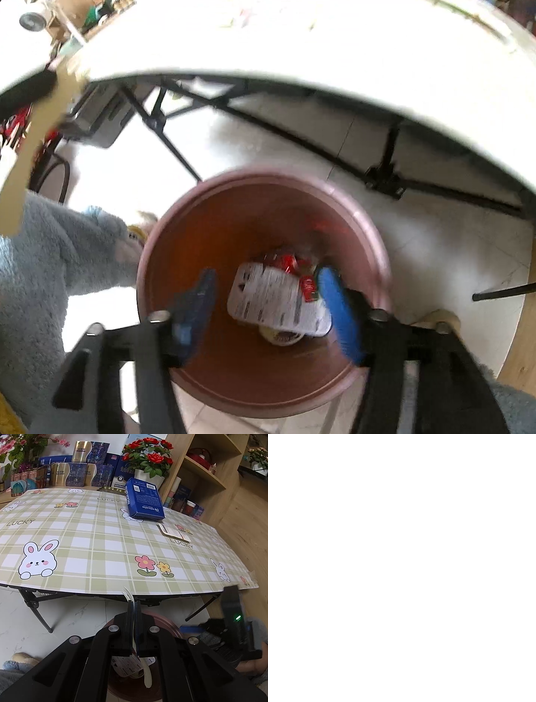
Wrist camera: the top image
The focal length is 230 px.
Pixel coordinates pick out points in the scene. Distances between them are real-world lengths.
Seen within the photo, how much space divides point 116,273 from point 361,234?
1.405 ft

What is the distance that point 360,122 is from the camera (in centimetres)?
61.8

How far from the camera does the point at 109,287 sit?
0.369 meters

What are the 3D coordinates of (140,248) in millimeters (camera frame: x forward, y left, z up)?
(437, 273, -68)

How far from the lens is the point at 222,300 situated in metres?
0.360

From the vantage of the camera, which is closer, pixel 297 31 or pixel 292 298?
pixel 297 31

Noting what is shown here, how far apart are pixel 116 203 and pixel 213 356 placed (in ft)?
2.356

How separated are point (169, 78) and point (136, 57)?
62 millimetres

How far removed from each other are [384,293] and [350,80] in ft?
0.579

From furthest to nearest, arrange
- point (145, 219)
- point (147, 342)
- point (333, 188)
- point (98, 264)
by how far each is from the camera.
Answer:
1. point (145, 219)
2. point (98, 264)
3. point (333, 188)
4. point (147, 342)

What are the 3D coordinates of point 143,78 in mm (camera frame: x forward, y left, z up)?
(109, 78, 87)

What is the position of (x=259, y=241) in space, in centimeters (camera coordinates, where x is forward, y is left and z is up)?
(39.3, 1.4, -4.2)

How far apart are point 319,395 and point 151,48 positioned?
0.318 m

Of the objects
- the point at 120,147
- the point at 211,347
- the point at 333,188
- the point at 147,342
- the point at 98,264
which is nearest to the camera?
the point at 147,342

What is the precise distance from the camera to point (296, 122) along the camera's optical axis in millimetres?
666

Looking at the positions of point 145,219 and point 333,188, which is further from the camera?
point 145,219

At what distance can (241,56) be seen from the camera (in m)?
0.083

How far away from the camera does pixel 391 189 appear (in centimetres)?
23.7

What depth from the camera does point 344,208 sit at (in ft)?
0.711

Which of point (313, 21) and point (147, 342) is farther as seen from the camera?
point (313, 21)

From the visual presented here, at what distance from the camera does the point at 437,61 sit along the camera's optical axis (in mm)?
65

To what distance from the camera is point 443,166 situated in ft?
1.685

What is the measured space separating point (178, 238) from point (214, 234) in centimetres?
6.7
